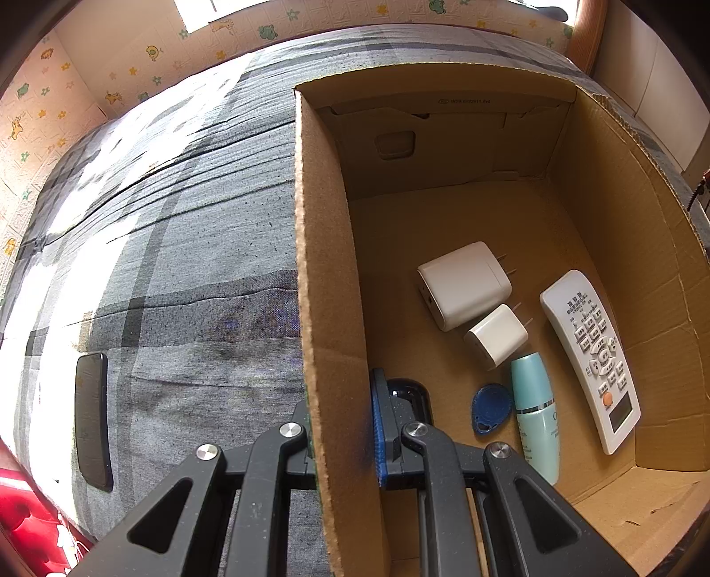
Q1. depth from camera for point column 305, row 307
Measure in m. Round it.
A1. 0.07 meters

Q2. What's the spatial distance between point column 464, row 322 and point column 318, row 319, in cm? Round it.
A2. 11 centimeters

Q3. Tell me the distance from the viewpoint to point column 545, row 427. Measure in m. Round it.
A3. 0.12 meters

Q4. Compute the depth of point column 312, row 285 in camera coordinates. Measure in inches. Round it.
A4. 3 inches

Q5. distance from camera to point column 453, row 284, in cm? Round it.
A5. 15 centimeters

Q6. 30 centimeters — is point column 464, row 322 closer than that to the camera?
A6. yes

